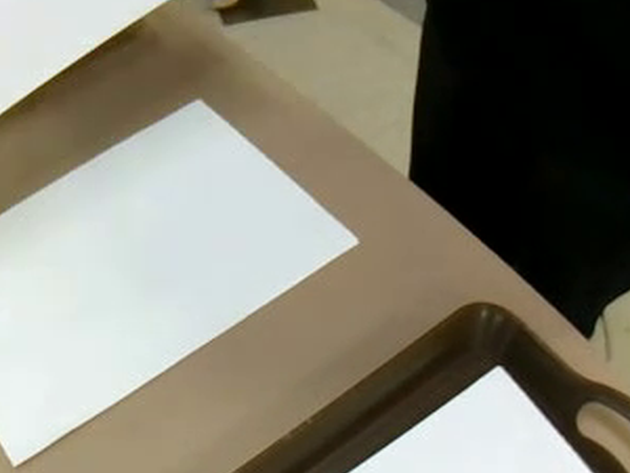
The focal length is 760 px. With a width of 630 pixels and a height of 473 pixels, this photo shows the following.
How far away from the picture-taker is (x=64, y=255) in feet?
1.839

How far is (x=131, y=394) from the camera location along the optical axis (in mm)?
489

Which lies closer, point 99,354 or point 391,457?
point 391,457

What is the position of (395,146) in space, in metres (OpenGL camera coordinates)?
(0.205, 0.228, -1.898)

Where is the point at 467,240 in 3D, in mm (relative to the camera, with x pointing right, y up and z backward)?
(116, -1, -570)

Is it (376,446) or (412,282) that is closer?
(376,446)

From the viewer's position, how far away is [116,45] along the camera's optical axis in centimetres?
72.3

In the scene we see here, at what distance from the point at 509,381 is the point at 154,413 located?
9.36 inches

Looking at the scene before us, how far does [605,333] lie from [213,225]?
4.079 feet

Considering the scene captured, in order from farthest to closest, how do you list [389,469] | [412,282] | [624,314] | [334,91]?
[334,91]
[624,314]
[412,282]
[389,469]

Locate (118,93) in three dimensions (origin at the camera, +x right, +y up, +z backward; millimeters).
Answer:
(-176, 135, -678)

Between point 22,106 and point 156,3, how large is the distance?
228mm

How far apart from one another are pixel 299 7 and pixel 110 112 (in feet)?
5.614

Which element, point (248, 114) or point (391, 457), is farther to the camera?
point (248, 114)

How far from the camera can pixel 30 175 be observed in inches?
24.16

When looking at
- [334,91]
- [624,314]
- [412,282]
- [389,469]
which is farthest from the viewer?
[334,91]

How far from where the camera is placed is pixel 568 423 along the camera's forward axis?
47.1 cm

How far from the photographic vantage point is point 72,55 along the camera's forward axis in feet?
1.640

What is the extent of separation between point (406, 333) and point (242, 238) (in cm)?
14.3

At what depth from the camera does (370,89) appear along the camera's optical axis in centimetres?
203.5

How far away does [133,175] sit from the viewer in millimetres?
612

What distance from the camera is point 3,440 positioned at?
465 millimetres

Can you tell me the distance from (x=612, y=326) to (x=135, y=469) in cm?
136.6
